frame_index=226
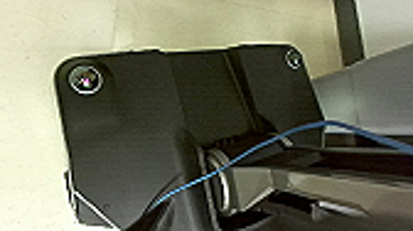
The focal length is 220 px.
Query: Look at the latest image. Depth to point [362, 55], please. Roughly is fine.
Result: About 112 centimetres from the camera.
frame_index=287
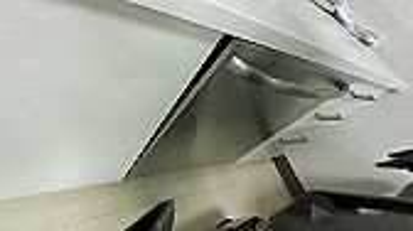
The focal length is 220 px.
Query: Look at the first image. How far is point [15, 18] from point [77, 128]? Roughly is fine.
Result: approx 48 centimetres
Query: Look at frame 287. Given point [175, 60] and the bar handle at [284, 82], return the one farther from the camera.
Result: I'd go with the bar handle at [284, 82].
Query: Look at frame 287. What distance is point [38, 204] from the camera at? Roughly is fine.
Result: It's roughly 79 centimetres from the lens.
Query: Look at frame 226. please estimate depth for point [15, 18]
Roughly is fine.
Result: It's 62 centimetres away.
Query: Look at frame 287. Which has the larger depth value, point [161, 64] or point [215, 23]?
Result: Point [161, 64] is farther.
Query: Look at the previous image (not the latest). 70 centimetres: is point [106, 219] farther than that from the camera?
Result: no
